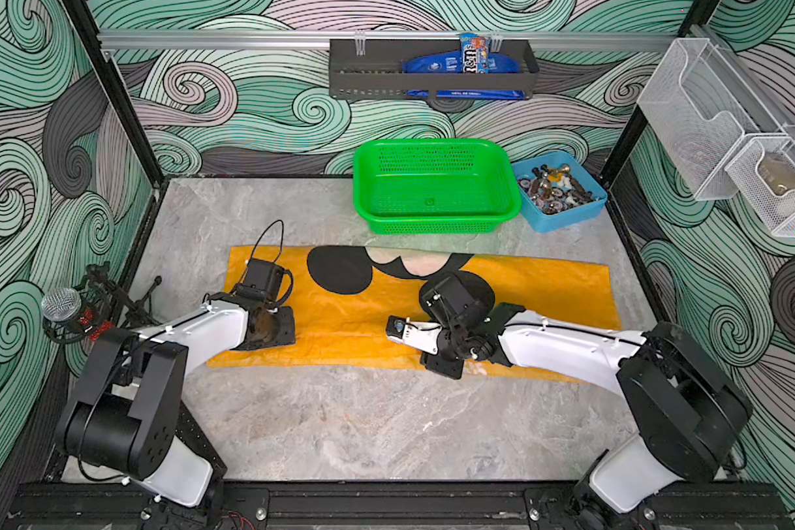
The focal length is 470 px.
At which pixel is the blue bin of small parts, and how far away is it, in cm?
(557, 190), 119.9 cm
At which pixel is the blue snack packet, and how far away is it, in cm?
(475, 55), 91.5 cm
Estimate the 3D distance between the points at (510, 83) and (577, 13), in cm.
20.6
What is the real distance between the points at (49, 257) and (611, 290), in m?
1.11
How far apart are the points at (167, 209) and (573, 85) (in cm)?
100.4
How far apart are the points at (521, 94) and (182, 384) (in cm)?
76.4
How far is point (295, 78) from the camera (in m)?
1.07
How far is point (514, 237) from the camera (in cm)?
111.5
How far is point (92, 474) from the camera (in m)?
0.79
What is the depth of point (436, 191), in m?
1.22
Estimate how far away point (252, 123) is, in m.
1.17
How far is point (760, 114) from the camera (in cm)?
76.8
